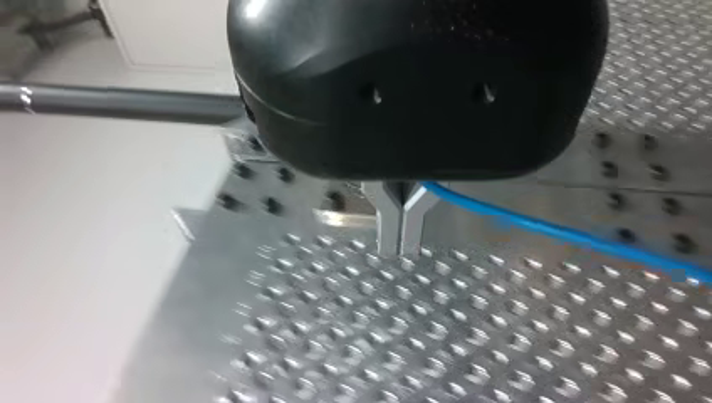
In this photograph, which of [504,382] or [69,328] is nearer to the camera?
[504,382]

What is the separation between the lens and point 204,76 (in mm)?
1737

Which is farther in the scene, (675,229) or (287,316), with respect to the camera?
(675,229)

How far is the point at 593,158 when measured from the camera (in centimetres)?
34.3

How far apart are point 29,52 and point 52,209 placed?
875 mm

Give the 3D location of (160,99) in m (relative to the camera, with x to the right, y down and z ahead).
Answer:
(-0.188, -0.110, 0.478)

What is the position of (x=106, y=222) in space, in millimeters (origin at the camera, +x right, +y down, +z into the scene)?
(-665, 13, 1336)

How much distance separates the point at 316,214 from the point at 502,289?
12.2 centimetres

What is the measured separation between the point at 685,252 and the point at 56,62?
2.13m

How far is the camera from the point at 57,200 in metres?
1.41

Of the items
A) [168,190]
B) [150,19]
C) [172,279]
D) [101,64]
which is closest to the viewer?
[172,279]

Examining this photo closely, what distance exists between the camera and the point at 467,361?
0.815ft

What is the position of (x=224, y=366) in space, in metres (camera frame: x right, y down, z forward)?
(-0.069, 0.075, 0.256)

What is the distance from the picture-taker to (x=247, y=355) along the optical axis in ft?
0.85

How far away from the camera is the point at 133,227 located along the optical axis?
131.6 cm

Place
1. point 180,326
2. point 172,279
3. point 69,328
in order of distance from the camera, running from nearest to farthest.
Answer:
1. point 180,326
2. point 172,279
3. point 69,328

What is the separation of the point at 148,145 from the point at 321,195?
1366mm

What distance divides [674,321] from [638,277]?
29 mm

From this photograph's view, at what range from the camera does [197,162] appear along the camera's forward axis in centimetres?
146.8

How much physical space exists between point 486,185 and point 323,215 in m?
0.11

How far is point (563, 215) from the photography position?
0.31 metres

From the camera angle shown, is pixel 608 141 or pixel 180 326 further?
pixel 608 141

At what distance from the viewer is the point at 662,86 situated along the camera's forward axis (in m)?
0.40
